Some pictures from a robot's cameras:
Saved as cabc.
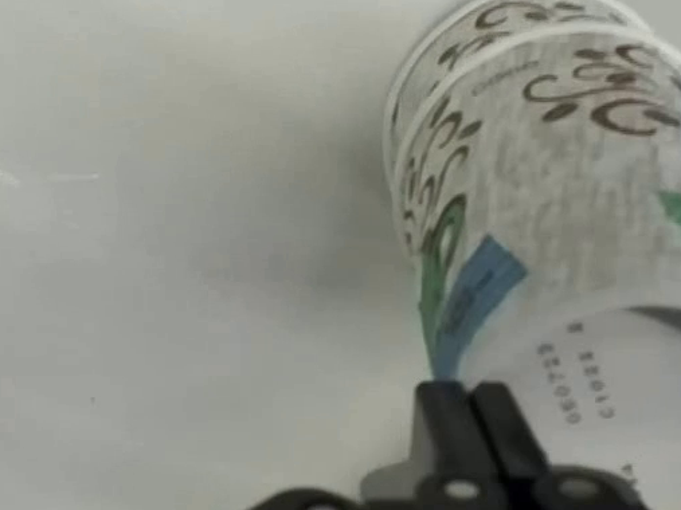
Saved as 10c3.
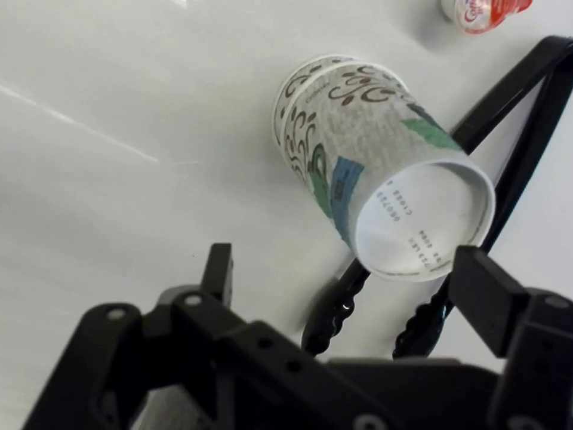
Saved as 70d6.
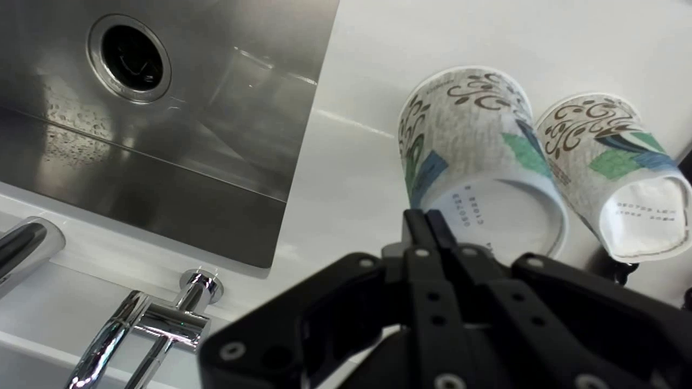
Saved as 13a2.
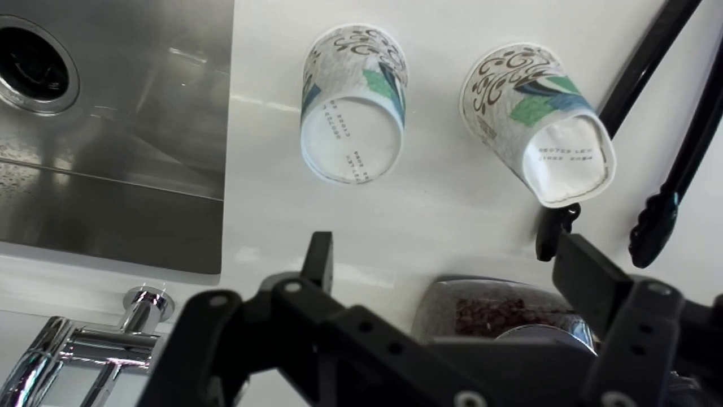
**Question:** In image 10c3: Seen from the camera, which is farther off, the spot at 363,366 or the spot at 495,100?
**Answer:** The spot at 495,100.

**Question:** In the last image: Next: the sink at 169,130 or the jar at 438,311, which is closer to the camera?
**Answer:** The jar.

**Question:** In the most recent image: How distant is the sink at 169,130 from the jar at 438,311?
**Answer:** Roughly 41.1 cm.

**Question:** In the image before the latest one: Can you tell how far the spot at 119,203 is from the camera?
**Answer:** Roughly 52.4 cm.

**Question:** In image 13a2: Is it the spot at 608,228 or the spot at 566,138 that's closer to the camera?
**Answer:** The spot at 566,138.

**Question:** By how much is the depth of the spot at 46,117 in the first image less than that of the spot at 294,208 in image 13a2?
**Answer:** 12.2 cm.

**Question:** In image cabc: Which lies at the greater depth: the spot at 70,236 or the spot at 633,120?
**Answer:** The spot at 70,236.

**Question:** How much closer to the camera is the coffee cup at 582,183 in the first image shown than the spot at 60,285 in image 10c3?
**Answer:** 14.4 cm.

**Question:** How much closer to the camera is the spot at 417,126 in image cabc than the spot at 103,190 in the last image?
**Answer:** 31.7 cm.

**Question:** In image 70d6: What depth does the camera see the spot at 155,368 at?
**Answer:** Roughly 40.1 cm.

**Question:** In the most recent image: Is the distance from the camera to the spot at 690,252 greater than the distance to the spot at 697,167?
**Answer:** Yes.

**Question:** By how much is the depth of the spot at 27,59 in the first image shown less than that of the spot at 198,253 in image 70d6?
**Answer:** 21.1 cm.

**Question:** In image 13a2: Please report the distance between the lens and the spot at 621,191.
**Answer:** Roughly 39.1 cm.

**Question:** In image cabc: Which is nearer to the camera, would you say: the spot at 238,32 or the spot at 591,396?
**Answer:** The spot at 591,396.

